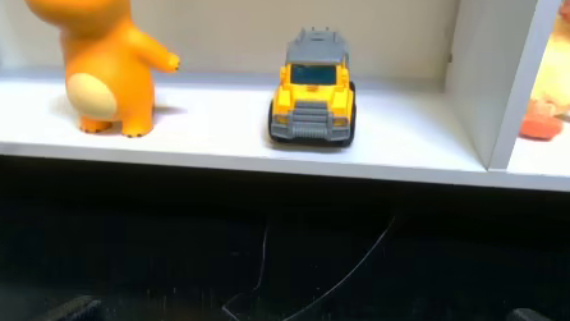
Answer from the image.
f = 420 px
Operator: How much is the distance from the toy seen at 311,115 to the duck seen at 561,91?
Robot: Just about 201 mm.
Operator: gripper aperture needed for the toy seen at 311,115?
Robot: Something like 53 mm.
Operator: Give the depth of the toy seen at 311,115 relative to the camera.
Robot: Its depth is about 286 mm.
